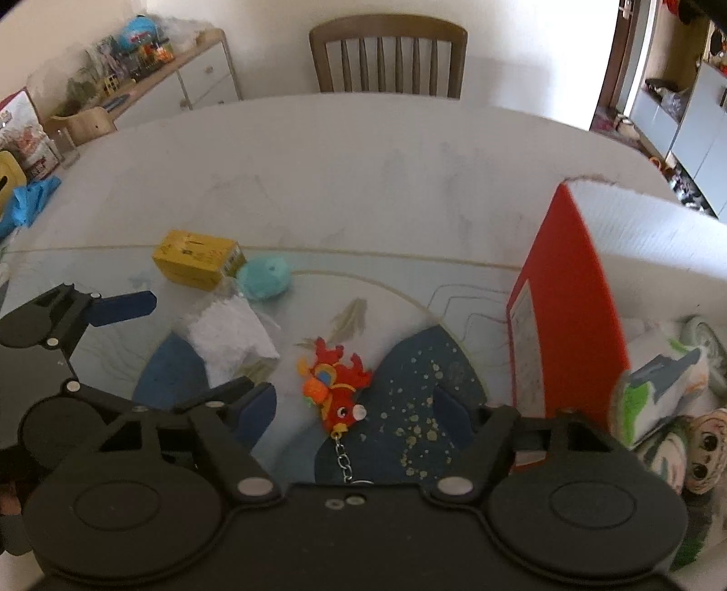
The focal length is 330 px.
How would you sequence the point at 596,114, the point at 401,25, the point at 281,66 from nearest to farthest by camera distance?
the point at 401,25
the point at 281,66
the point at 596,114

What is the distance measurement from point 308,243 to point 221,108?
0.359 meters

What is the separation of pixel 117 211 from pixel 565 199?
442 mm

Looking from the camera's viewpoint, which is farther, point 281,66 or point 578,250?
point 281,66

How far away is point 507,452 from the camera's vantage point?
0.074 metres

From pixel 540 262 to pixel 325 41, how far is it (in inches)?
37.86

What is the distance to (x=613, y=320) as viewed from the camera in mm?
90

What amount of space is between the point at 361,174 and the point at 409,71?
82.8cm

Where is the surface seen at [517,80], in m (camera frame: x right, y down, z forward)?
(0.532, -0.758, 0.833)

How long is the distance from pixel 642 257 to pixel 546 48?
1.056 meters

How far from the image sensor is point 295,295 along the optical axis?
238 mm

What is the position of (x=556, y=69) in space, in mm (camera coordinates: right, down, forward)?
(657, -788, 748)

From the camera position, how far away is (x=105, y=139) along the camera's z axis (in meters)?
0.476

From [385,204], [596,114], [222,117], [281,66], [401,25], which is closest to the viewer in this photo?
[385,204]

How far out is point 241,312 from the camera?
0.209m

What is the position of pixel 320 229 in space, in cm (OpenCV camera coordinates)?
(-2.9, -6.5, 26.9)

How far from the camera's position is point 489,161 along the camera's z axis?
306 mm

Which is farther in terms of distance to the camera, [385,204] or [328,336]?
[385,204]

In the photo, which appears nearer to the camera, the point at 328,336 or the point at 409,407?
the point at 409,407

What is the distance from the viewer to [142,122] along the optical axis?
23.15 inches

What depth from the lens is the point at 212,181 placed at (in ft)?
1.067

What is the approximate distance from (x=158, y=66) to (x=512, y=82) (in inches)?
43.21

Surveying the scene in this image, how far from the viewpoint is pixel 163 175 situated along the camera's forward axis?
1.148 feet
